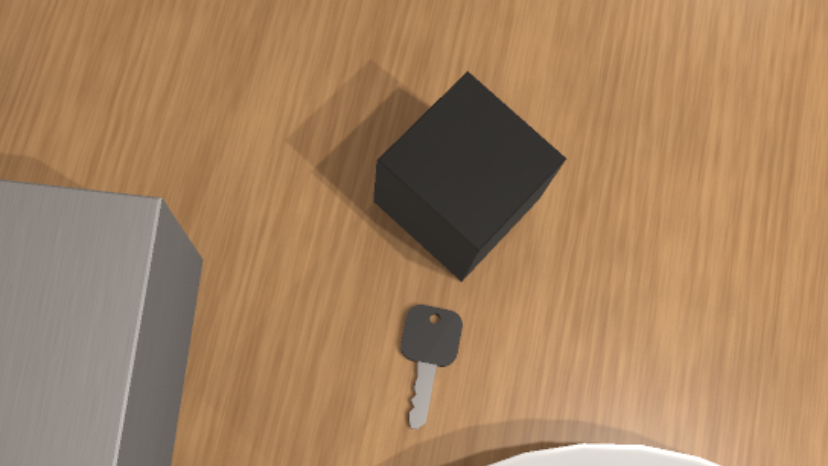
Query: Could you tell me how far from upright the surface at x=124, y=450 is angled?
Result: 2°
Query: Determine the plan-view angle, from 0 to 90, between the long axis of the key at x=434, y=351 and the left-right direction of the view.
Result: 79°
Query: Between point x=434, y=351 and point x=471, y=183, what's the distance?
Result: 7 cm
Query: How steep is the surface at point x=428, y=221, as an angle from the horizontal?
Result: 90°
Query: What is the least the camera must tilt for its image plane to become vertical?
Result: 74°
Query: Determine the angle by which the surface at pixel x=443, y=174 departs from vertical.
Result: 90°
